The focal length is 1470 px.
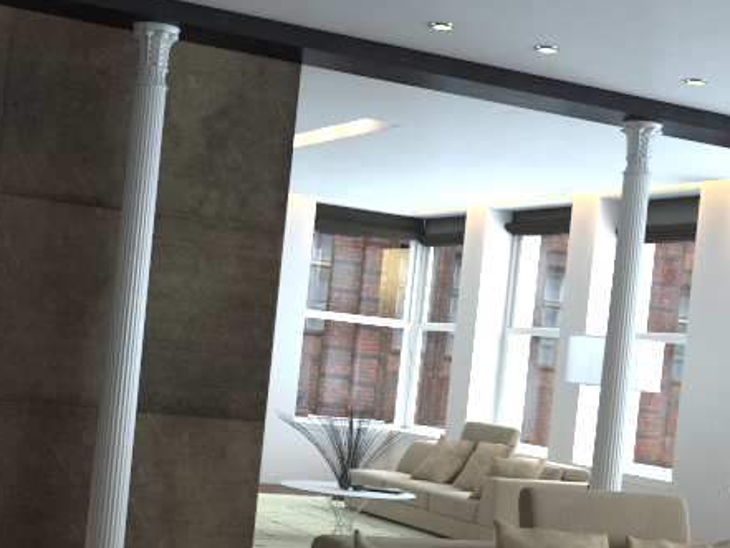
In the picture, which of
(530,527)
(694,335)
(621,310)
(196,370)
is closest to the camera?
(530,527)

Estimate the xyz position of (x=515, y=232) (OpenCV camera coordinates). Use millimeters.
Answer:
(1471, -399, 14443)

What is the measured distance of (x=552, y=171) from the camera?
38.0 feet

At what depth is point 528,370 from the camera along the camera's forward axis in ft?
46.3

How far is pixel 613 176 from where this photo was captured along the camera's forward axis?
1152 centimetres

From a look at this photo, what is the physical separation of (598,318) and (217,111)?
19.8 feet

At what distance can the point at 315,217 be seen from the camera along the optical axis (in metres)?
15.6

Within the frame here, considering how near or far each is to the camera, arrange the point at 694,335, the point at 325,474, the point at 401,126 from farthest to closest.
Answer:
the point at 325,474 > the point at 694,335 > the point at 401,126

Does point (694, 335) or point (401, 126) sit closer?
point (401, 126)

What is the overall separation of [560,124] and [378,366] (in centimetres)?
693

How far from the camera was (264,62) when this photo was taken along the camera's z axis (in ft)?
25.5

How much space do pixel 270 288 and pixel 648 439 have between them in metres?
5.59

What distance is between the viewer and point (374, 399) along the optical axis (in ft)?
52.6

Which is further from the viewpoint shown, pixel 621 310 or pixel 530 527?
pixel 621 310

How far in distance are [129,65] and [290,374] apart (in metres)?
8.07

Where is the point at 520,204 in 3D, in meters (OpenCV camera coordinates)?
(1.47, -0.65, 13.99)

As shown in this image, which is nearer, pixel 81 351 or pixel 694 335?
pixel 81 351

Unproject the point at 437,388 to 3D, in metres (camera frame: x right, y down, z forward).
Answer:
(0.78, 1.22, 15.62)

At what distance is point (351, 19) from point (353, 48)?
15.4 inches

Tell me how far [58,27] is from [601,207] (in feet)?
21.9

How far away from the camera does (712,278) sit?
37.4 feet

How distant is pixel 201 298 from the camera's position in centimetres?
759

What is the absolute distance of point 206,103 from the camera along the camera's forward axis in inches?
300
